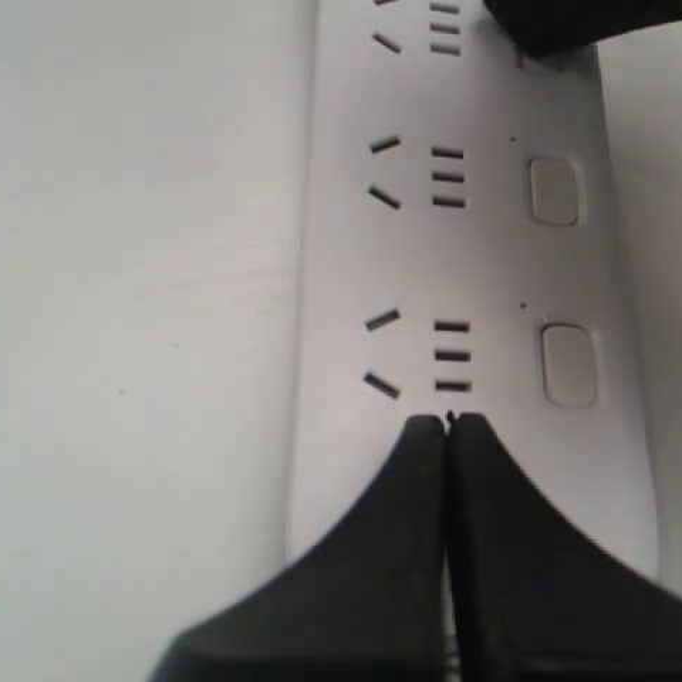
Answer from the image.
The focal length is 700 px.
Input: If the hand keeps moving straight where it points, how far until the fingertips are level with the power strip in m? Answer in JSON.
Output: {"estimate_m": 0.039}
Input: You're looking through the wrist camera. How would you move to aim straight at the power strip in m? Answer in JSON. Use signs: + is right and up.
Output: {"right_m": 0.004, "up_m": 0.025}
